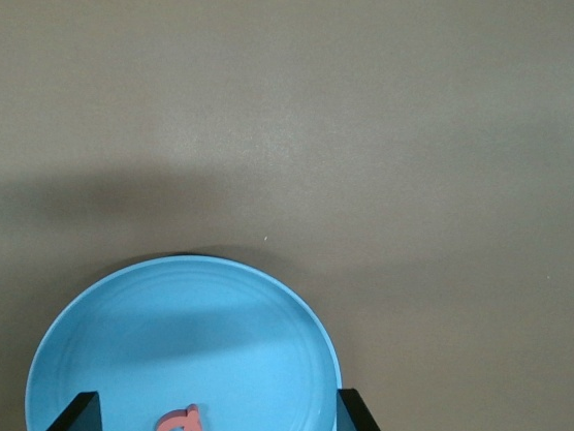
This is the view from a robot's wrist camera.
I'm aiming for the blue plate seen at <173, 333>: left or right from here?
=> left
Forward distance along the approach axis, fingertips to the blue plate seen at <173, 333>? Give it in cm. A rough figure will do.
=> roughly 10 centimeters
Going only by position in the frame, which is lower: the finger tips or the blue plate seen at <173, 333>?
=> the finger tips
